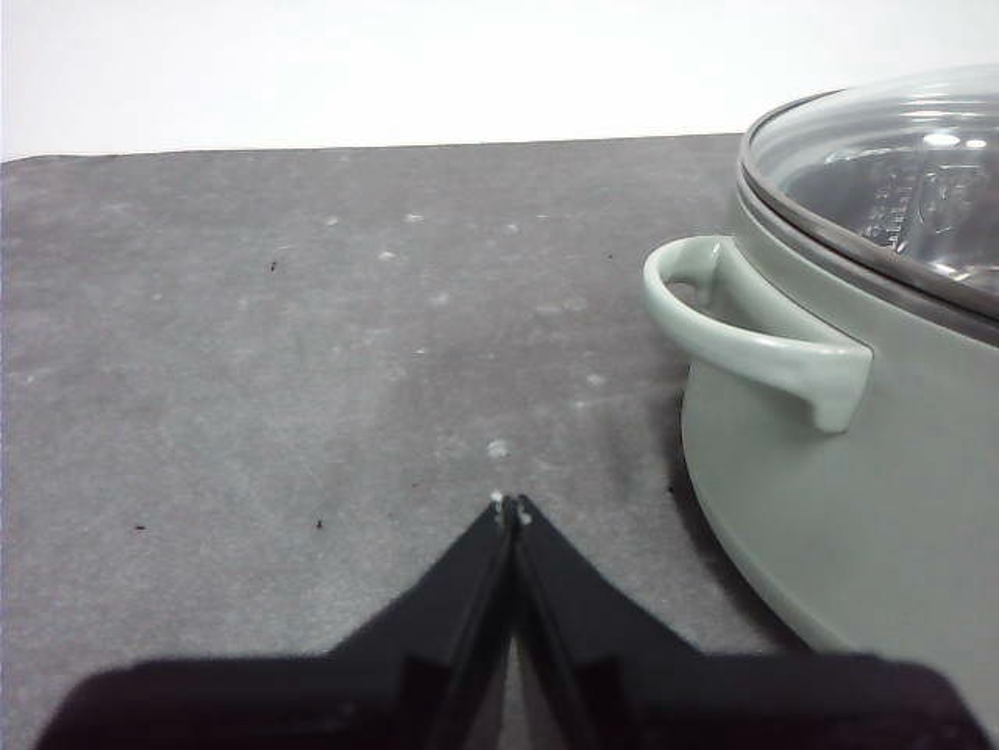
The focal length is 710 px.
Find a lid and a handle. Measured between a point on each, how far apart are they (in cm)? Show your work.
Lid: at (882, 171), depth ≈ 28.8 cm
Handle: at (823, 366), depth ≈ 16.7 cm
Offset across the image ≈ 11.1 cm
Depth offset = 28.8 − 16.7 = 12.1 cm
Straight-line distance = √(offset across the image² + depth offset²) = √(11.1² + 12.1²) = 16.4 cm
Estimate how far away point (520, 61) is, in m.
0.68
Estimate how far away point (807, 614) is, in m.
0.21
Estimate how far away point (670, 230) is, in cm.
53.0
